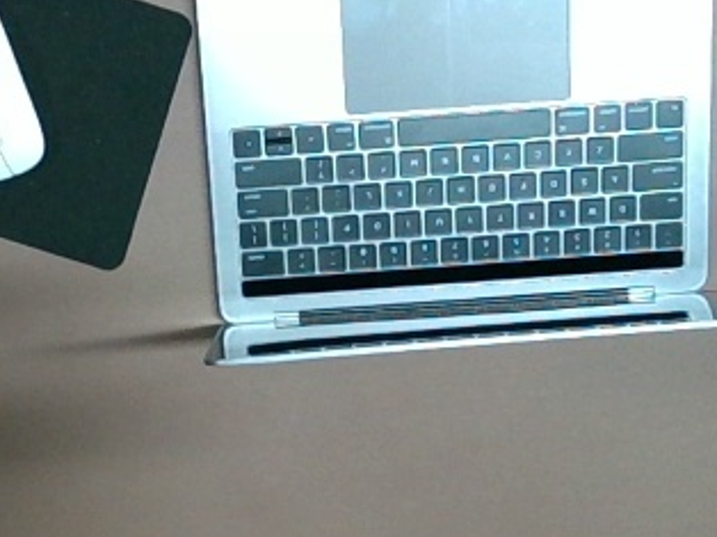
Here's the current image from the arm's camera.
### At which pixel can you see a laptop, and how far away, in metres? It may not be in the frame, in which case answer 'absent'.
[457, 135], 0.545 m

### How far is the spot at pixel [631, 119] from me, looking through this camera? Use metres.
About 0.559 m.

